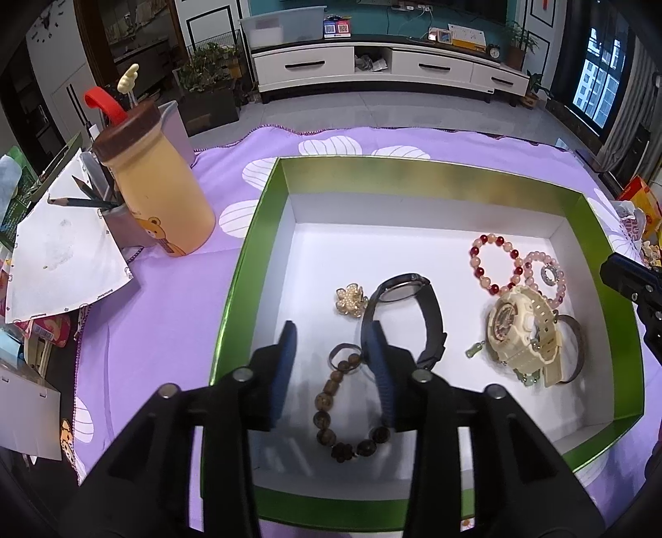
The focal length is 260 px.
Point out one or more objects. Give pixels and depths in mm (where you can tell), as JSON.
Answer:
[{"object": "green box", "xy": [265, 232], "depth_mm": 151}, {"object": "brown lid", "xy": [128, 135]}, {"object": "black watch", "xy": [410, 315], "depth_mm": 174}, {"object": "small metal ring", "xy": [344, 355]}, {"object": "pencil cup", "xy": [120, 219], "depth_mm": 182}, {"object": "brown bead bracelet", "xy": [331, 414]}]

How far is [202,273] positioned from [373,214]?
157 millimetres

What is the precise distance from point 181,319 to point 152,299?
0.04 meters

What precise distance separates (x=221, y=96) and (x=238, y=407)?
5.203 ft

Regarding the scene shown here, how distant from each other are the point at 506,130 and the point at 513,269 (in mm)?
1636

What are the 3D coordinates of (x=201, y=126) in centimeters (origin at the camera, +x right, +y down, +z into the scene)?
(-80.0, -83.4, 125.7)

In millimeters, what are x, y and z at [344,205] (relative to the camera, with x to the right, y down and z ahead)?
(10, -45, 201)

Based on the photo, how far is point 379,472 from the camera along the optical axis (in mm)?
117

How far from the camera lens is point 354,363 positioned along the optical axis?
0.16m

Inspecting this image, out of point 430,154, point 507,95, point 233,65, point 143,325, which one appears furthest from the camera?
point 507,95

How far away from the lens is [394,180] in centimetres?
17.4

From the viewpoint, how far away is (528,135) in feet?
3.91

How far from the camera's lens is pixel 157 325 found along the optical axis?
0.587ft

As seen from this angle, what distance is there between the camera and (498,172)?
0.15m

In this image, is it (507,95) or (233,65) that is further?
(507,95)

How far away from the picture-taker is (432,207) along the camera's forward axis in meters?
0.19

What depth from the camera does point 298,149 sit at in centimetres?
29.3

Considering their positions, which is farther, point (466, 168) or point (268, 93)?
point (268, 93)
